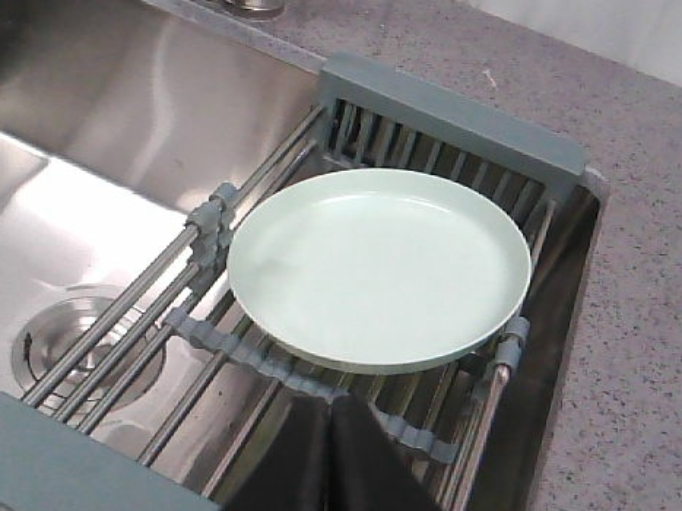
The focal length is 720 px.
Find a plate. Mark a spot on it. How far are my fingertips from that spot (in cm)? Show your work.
Where the fingertips would meet: pixel (334, 450), depth ≈ 12.0 cm
Plate: pixel (377, 270), depth ≈ 45.6 cm
Forward = object depth - fingertip depth = 45.6 - 12.0 = 33.6 cm
Right of the fingertips ≈ 2.8 cm
Down from the fingertips ≈ -2.9 cm
Distance = sqrt(forward^2 + right^2 + down^2) = sqrt(33.6^2 + 2.8^2 + (-2.9)^2) = 33.8 cm
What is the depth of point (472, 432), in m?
0.353
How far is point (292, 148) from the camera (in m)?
0.483
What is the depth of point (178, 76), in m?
0.574
